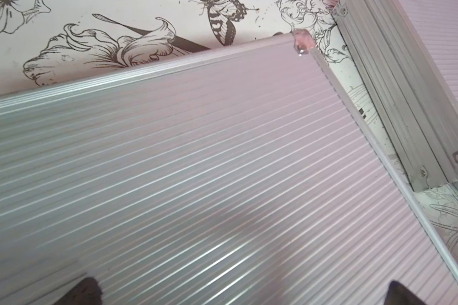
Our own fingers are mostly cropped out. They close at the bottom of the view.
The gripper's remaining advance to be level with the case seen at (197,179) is 4.6 centimeters.
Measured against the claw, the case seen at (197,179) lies left.
